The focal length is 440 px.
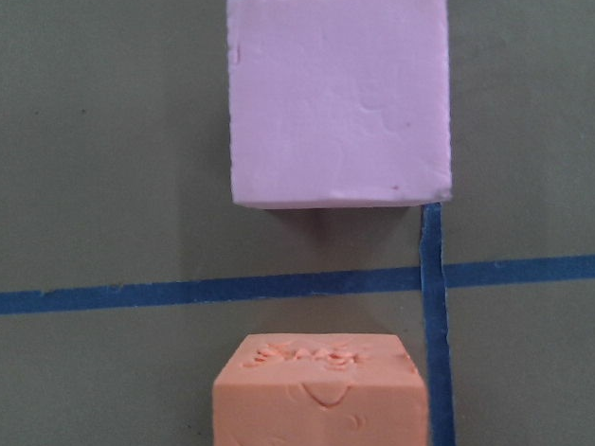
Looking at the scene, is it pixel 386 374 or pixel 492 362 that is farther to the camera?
pixel 492 362

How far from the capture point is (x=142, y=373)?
18.3cm

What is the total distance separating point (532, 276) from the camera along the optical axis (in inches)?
6.87

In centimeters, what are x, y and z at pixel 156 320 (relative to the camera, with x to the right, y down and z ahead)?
(-5.8, 4.1, 18.3)

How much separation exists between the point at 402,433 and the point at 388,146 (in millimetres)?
78

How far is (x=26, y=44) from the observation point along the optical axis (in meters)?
0.19

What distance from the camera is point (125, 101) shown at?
0.18m

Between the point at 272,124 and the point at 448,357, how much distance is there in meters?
0.12

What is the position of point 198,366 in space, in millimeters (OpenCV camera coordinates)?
(-41, 60, 182)

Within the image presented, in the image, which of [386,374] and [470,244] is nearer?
[386,374]

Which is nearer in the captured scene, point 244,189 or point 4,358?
point 244,189

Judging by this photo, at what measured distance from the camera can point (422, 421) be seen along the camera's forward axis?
119mm

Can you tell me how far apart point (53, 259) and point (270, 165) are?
119 mm

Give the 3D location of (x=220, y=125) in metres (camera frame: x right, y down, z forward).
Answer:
(-0.032, -0.040, 0.182)

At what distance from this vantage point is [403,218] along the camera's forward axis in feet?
0.58

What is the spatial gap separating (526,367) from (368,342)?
66 millimetres

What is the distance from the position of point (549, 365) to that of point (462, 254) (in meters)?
0.06

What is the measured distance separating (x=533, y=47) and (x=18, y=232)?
225 mm

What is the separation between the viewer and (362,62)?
12.0 centimetres

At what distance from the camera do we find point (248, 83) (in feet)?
0.40

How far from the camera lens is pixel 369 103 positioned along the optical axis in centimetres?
12.0
